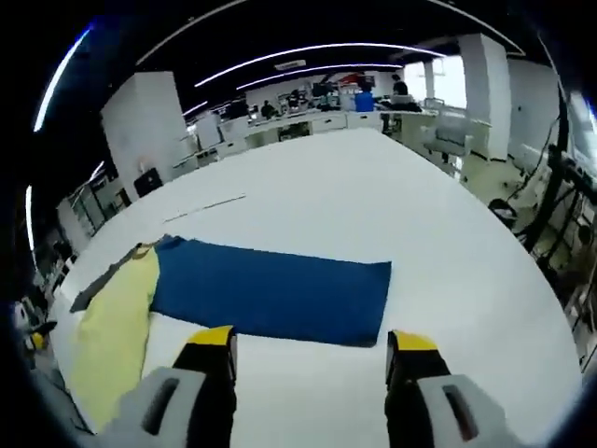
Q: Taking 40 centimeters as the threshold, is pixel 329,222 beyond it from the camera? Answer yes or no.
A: No
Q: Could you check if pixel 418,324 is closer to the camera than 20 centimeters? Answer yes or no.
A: Yes
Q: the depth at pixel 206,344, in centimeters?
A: Estimated at 7.7 centimeters.
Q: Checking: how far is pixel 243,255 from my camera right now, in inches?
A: 10.2 inches, roughly.
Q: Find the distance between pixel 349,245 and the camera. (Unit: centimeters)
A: I'd say 23.2 centimeters.
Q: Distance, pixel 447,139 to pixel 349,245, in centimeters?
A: Around 243.8 centimeters, point to point.
